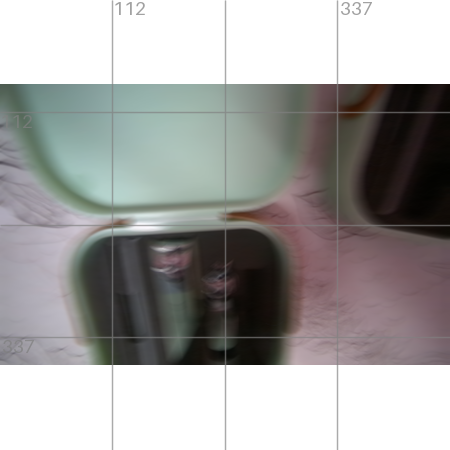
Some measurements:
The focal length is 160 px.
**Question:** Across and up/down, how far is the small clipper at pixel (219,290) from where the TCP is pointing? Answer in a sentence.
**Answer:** Aiming the tool tip at the small clipper at pixel (219,290) without moving forward requires 0.2 cm to the left and 1.7 cm up.

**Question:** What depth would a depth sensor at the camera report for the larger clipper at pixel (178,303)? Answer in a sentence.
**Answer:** The image puts the larger clipper at pixel (178,303) at a depth of 8.6 cm.

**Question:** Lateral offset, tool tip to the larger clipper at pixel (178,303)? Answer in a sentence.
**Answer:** The left/right gap between the gripper fingers and the larger clipper at pixel (178,303) measures 2.4 cm to the left.

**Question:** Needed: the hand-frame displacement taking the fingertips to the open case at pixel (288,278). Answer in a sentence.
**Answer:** To land the fingertips on the open case at pixel (288,278), translate the gripper 3.7 cm to the right, 2.1 cm up and 0.4 cm forward.

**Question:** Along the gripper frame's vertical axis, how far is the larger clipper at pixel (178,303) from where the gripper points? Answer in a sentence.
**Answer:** Seen from the wrist camera, the larger clipper at pixel (178,303) sits off the gripper axis vertically, at 1.2 cm up.

